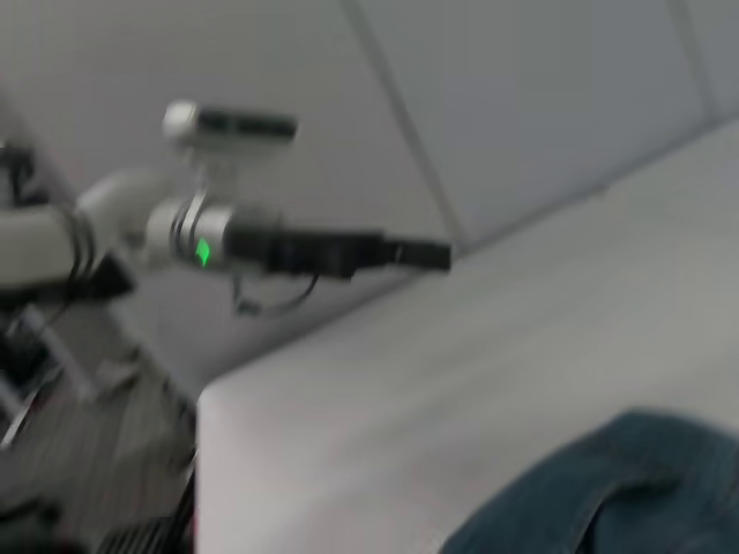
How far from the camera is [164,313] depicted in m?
0.902

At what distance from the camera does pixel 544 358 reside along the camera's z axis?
63.1 centimetres

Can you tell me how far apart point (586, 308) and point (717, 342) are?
14.9 cm

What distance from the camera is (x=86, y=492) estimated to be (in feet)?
7.786

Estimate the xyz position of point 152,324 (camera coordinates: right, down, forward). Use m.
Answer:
(-0.289, 0.059, 0.904)

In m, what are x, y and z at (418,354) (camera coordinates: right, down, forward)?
(0.044, 0.081, 0.743)

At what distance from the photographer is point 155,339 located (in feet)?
2.990

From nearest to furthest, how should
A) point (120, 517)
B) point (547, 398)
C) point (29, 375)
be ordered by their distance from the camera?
point (547, 398) → point (120, 517) → point (29, 375)

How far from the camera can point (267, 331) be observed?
0.942 meters

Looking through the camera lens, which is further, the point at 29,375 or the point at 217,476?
the point at 29,375

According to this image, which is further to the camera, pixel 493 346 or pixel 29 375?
pixel 29 375

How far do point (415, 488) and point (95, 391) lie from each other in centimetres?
291.9

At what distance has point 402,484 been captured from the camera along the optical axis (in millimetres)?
560

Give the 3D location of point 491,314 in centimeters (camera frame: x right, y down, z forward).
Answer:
(12.3, 3.9, 75.5)

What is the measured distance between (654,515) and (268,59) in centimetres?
61.4

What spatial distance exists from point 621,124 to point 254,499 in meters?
0.655

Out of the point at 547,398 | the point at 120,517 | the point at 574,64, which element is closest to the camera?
the point at 547,398

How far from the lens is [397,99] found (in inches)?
33.25

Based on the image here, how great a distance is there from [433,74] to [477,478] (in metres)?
0.507

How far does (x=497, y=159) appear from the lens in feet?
2.975

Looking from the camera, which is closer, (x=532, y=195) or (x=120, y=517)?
(x=532, y=195)

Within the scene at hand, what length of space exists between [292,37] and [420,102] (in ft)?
0.562

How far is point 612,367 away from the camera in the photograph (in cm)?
57.4
